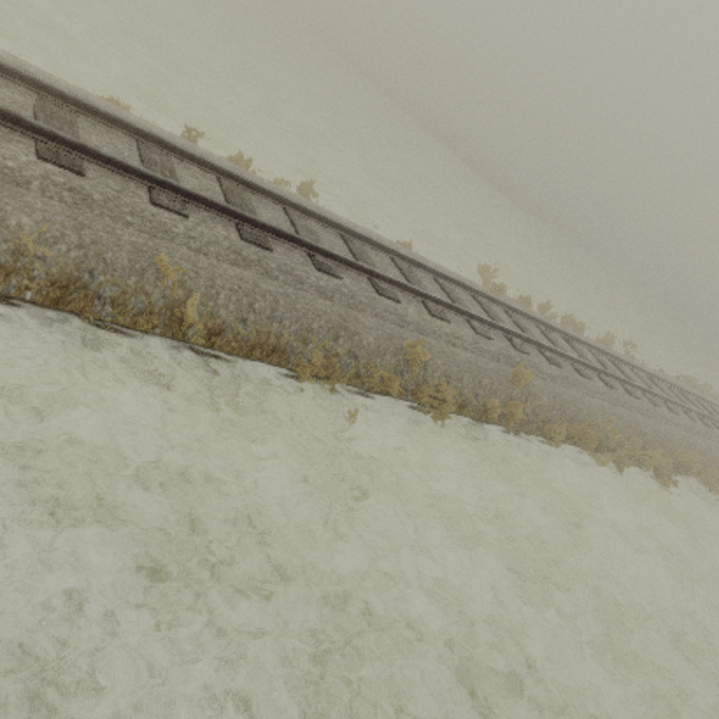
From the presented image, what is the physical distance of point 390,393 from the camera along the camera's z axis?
9.09 m

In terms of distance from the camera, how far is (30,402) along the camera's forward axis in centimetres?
548

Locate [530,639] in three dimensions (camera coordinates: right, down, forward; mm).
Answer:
(2215, 3665, 7509)

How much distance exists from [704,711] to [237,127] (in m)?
18.1

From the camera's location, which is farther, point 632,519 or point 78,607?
point 632,519

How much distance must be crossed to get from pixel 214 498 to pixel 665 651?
25.7 ft

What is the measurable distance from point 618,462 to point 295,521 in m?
9.68

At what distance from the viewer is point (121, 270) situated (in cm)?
631

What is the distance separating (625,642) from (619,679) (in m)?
0.89

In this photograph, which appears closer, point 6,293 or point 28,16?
point 6,293

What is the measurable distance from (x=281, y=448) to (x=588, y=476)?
8337 millimetres

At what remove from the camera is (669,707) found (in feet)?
26.9

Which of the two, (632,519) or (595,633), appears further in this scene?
(632,519)

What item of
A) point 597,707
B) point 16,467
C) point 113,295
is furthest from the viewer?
point 597,707

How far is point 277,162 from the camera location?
17490 millimetres

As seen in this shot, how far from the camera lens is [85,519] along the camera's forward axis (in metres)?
4.93

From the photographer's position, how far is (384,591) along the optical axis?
21.6ft

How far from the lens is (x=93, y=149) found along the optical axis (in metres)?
7.03

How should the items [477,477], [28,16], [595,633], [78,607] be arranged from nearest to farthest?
[78,607] < [595,633] < [477,477] < [28,16]

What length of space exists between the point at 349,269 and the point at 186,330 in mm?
3920
